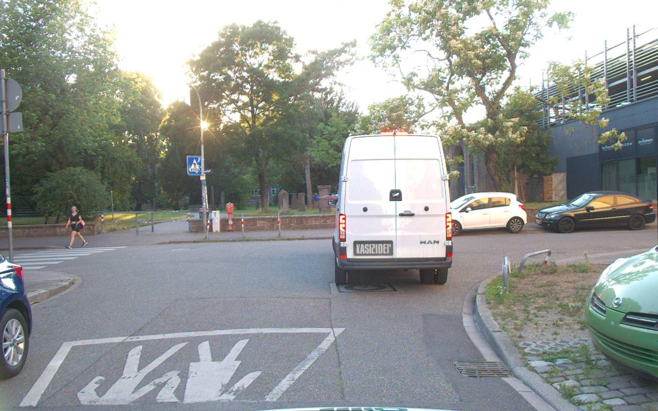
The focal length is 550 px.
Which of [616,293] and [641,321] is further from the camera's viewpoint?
[616,293]

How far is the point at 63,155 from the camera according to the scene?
29.2 m

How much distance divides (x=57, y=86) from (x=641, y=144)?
108 ft

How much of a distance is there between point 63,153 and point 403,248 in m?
25.6

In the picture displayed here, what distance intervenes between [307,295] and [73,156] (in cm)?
2951

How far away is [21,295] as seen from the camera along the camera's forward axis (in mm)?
5122

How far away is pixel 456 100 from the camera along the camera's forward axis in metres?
22.9

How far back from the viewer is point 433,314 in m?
7.62

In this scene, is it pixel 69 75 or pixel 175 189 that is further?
pixel 175 189

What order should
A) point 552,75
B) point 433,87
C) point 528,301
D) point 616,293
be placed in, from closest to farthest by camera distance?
1. point 616,293
2. point 528,301
3. point 433,87
4. point 552,75

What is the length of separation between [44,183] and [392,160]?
79.5 ft

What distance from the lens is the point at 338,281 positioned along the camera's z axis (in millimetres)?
9968

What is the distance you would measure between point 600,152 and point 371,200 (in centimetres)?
2908

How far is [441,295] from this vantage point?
9023mm

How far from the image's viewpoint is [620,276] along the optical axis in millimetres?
4965

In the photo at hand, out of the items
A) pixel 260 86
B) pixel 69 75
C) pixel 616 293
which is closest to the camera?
pixel 616 293

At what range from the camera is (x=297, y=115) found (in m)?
41.7

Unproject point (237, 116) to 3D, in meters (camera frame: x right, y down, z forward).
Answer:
(-8.78, -7.43, 50.28)

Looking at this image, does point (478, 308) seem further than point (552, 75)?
No

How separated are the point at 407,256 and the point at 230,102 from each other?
111 ft

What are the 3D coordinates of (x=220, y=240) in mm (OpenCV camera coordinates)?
(-4571, 1460, 22242)

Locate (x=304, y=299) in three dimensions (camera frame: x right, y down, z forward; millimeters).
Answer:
(-464, 1445, 8617)

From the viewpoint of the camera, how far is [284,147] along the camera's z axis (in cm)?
4531
